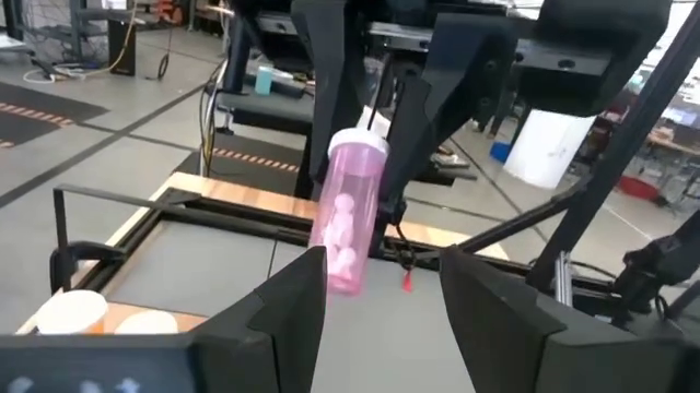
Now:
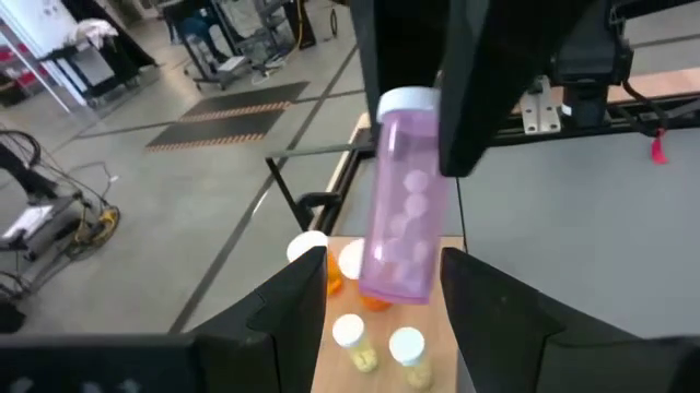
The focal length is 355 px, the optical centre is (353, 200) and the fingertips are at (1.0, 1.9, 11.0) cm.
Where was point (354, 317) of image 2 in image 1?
out of view
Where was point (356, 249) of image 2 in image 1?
[157, 322]
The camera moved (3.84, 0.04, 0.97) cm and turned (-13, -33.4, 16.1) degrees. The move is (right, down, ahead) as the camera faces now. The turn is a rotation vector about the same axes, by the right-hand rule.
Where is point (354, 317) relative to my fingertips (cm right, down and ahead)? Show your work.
In image 1: out of view, so can't triangulate
Estimated depth ≈ 29.1 cm
Right of the camera = (x - centre x) × depth / focal length = (354 - 353) × 29.1 / 355 = 0.1 cm
Down from the camera = (y - centre y) × depth / focal length = (317 - 200) × 29.1 / 355 = 9.6 cm
Offset = (right, down, depth) - fingertips = (0.1, 9.6, 29.1) - (1.0, 1.9, 11.0) = (-0.9, 7.7, 18.1) cm
Between the fingers? no
